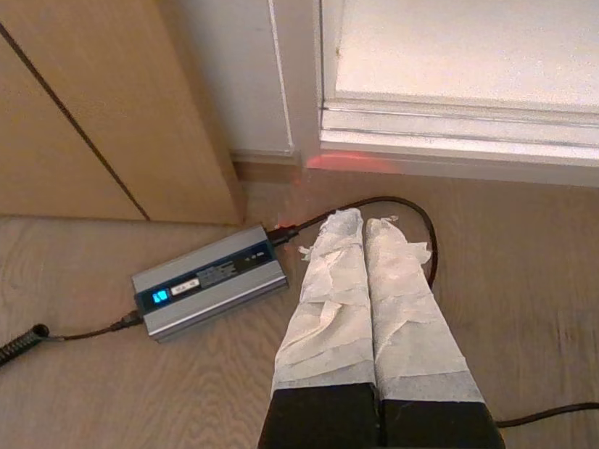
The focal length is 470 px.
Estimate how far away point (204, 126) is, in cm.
58.6
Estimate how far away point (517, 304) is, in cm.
75.5
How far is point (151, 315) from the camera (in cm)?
71.8
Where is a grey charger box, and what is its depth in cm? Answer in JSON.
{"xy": [230, 271], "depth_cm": 74.7}
